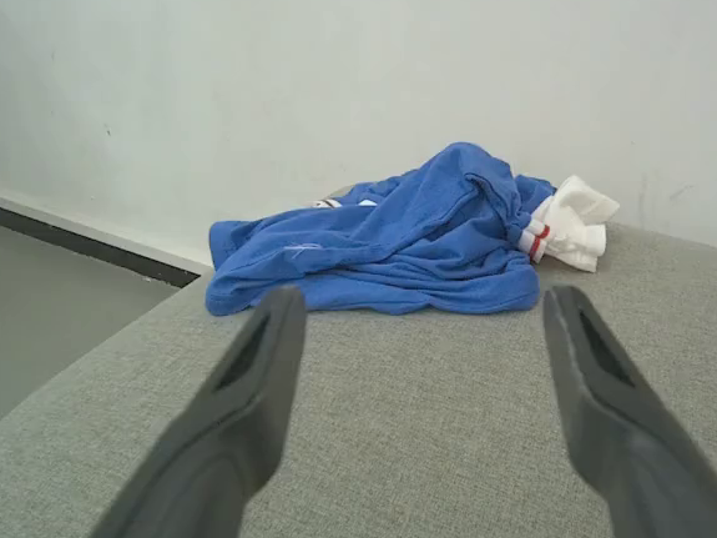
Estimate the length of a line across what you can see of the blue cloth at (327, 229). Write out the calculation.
Real size ≈ 23.2 cm
Opposite edges: (210, 231), (527, 227)
Size in the image = √((527 - 210)² + (231 - 227)²) = 317 px
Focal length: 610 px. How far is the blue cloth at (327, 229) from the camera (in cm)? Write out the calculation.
Distance from the camera = focal length · real size / size in the image = 610 · 23.2 / 317 = 44.6 cm
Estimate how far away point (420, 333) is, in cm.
37.9
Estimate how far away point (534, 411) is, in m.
0.32
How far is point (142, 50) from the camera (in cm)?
90.9
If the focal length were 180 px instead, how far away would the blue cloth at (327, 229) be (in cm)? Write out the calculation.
Distance from the camera = focal length · real size / size in the image = 180 · 23.2 / 317 = 13.2 cm
